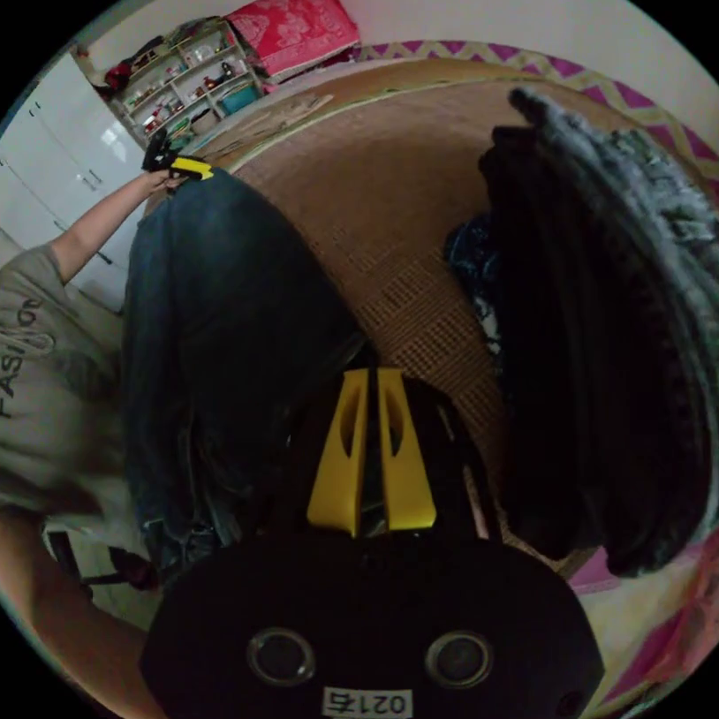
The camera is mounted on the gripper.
[request] does point (487, 236) exceed 45 centimeters in distance from the camera
True or false?
[reply] false
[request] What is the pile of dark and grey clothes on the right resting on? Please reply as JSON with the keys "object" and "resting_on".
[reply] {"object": "pile of dark and grey clothes", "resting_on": "brown woven mat"}
[request] What is the depth separation between point (569, 374) and the straw mat at pixel (375, 196), the farther of the two?
[reply] about 21.3 centimeters
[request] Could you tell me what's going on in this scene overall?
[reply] A person in a T-shirt is handling a dark blue garment over a brown woven mat, using a gripper with yellow fingers, while another such gripper shows in the foreground. A pile of dark and grey clothes lies on the right. Behind them are white cabinets, cluttered shelves and a bright red patterned cloth.
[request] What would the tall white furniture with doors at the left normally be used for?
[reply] Storing clothes and belongings
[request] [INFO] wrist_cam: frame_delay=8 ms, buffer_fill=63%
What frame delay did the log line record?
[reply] 8 ms
[request] Estimate the camera's range to point (302, 168).
[reply] about 43.5 centimeters
[request] Camera distance of point (335, 230)?
[reply] about 32.3 centimeters
